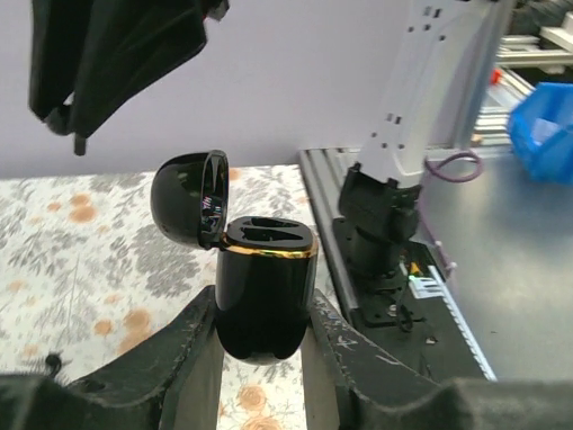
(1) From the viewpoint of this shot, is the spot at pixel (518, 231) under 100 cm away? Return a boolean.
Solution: True
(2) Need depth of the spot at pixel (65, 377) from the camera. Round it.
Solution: I'd estimate 49 cm.
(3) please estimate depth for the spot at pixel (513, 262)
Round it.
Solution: 66 cm, roughly.
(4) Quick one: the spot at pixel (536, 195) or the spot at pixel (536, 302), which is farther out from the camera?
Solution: I'd go with the spot at pixel (536, 195).
